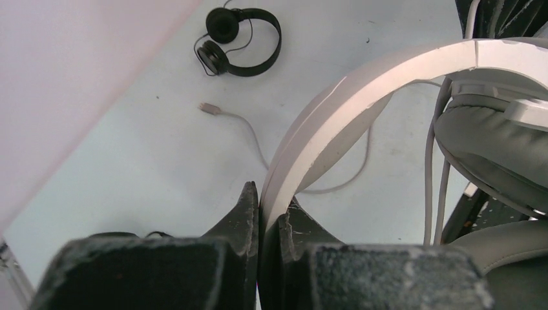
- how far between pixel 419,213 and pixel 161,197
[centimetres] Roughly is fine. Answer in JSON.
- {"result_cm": 44}
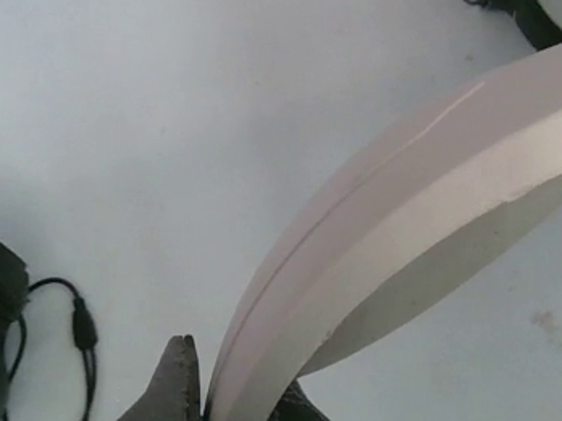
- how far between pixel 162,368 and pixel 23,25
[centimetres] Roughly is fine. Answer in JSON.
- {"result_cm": 55}
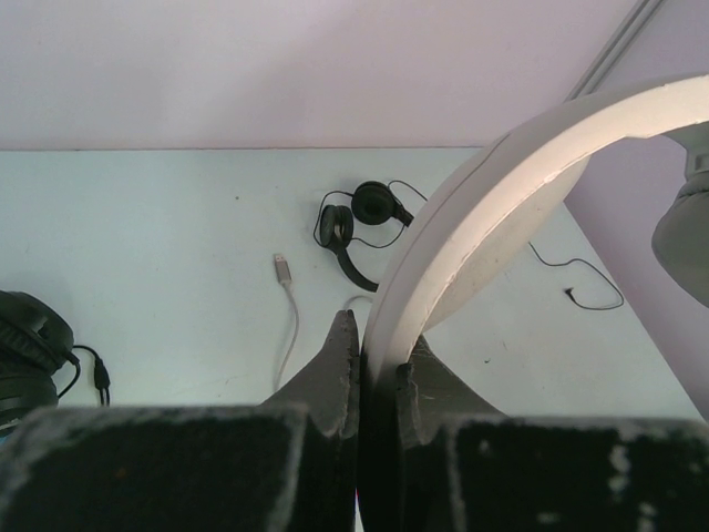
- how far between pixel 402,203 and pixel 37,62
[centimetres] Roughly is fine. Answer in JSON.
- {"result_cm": 55}
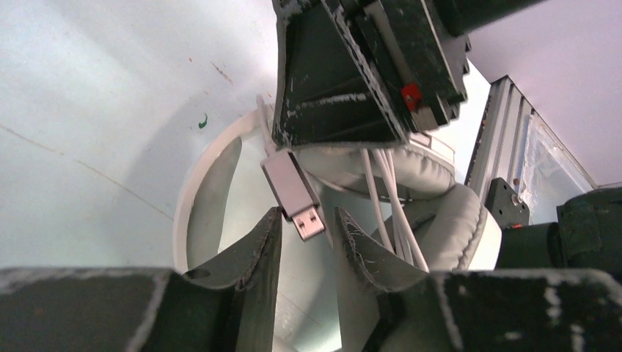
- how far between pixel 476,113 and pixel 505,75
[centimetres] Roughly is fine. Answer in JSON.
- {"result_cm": 14}
